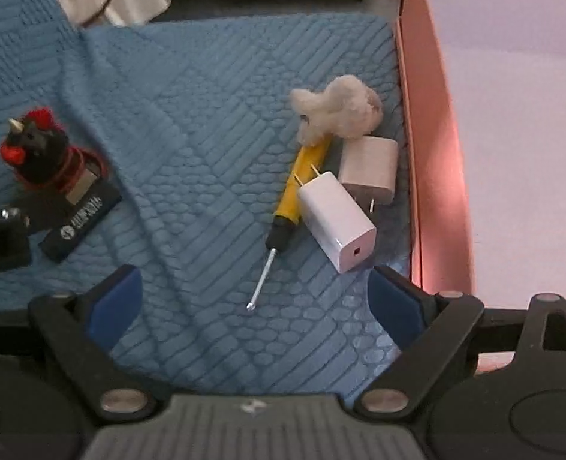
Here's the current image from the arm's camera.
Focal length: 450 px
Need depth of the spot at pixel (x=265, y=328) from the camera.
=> 30.8 cm
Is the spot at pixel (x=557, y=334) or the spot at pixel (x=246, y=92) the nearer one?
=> the spot at pixel (x=557, y=334)
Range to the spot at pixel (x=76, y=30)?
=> 46.4 cm
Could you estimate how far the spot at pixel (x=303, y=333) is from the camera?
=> 30.4 cm
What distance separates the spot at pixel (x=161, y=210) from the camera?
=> 35.5 cm
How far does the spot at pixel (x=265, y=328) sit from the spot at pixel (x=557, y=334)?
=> 24.1 cm
